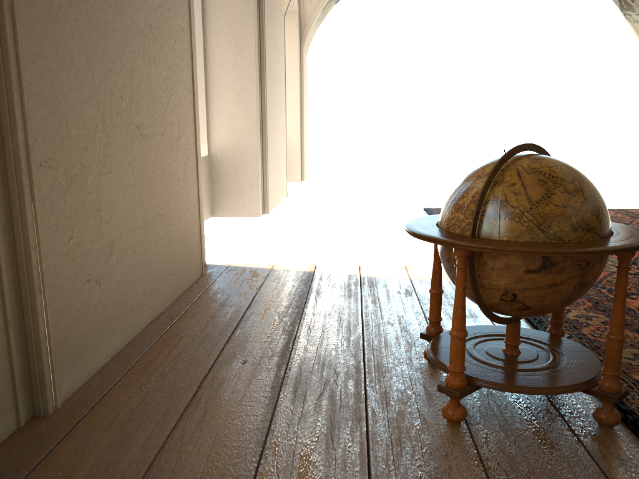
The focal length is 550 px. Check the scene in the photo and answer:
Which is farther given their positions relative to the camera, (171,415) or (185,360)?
(185,360)

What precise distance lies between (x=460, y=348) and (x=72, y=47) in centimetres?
277

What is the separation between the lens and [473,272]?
282 cm

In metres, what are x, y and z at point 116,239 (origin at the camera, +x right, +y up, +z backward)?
(-1.41, 0.07, -3.85)

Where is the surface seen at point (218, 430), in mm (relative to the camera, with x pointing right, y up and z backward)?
(-518, -927, -2845)

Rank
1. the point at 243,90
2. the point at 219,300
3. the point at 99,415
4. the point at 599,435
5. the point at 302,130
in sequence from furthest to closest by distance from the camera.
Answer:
the point at 302,130 → the point at 243,90 → the point at 219,300 → the point at 99,415 → the point at 599,435

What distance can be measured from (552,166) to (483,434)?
4.61 ft

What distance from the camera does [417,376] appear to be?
3.49m

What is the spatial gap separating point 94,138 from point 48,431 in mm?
1774

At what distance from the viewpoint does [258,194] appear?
10.2 m

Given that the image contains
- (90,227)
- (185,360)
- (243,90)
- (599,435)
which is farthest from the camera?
(243,90)

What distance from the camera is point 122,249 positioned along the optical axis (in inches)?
156

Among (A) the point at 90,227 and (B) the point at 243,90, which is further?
(B) the point at 243,90

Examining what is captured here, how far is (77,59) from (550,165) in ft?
9.01

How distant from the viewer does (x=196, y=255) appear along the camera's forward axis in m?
5.82

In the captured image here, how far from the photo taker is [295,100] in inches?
688

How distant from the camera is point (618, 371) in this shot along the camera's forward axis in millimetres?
2789

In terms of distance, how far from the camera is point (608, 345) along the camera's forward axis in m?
2.79

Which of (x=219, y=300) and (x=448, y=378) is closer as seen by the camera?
(x=448, y=378)

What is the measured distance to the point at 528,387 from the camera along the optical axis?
279 cm

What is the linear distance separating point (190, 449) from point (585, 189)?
2326 millimetres

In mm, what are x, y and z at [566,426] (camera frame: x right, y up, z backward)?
(1281, -916, -2872)

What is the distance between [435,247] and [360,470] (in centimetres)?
154
